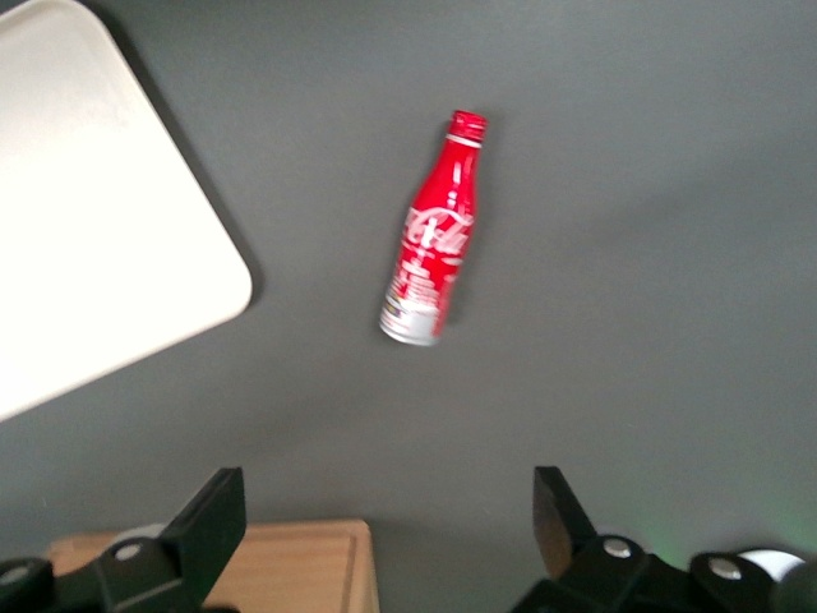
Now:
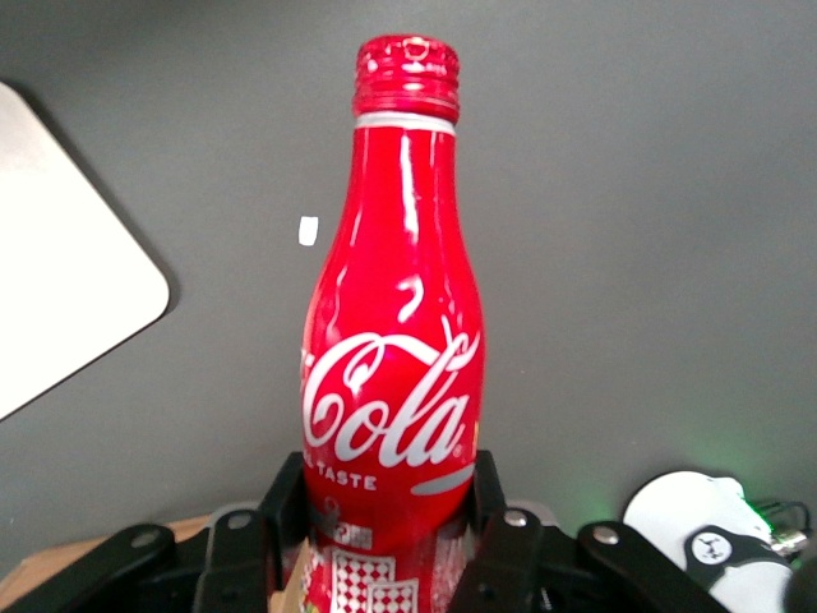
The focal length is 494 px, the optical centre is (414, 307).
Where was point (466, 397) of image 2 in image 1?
moved
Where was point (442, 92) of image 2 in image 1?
moved
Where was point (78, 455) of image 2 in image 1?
[123, 447]
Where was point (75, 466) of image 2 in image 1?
[119, 458]
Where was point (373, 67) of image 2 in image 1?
moved
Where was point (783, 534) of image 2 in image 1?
out of view
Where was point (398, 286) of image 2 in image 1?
moved
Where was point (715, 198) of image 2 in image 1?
out of view
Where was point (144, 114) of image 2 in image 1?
[254, 68]
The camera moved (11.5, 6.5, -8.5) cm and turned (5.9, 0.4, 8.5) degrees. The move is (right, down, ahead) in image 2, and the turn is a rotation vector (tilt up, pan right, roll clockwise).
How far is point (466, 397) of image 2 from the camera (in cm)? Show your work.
Match in image 1: it moved, so can't triangulate
Depth ≈ 12.3 cm
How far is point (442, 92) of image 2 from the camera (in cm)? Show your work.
Match in image 1: it moved, so can't triangulate
Depth ≈ 11.8 cm
